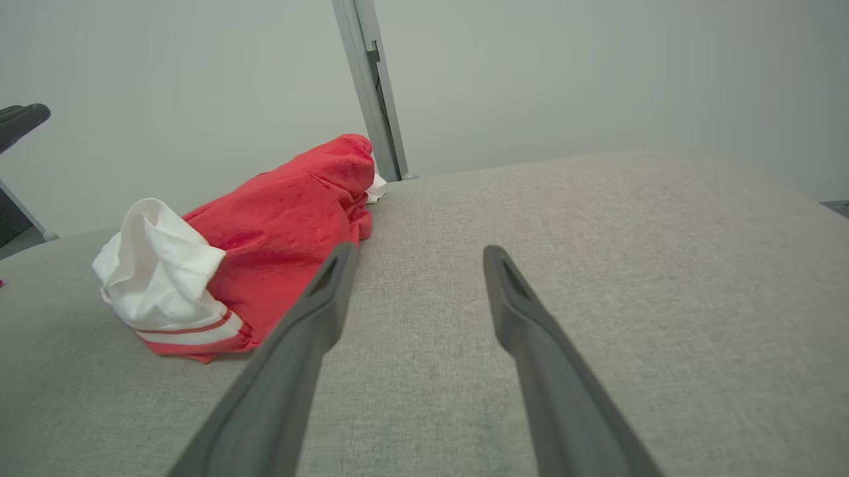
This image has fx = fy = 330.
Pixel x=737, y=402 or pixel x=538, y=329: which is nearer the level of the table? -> It's pixel x=737, y=402.
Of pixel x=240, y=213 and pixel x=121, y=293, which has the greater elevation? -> It's pixel x=240, y=213.
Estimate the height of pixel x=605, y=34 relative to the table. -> Its height is 3.0 in.
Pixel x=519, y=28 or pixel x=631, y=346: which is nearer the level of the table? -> Pixel x=631, y=346 is lower.
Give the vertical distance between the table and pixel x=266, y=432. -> Its height is 4.4 in.
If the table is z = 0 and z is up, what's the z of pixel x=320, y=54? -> Its height is 4.6 in.
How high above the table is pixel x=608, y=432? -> Its height is 4.0 in.
